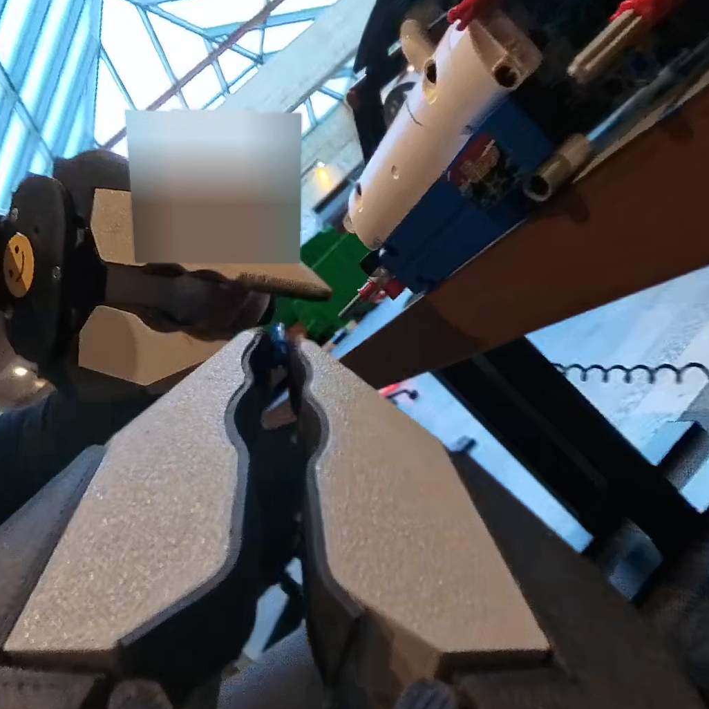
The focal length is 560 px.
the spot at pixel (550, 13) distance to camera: 0.15 m
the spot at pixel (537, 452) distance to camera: 1.17 m
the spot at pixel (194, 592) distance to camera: 0.07 m
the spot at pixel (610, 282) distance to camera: 0.15 m
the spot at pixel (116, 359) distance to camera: 0.19 m
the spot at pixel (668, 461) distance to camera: 1.25 m
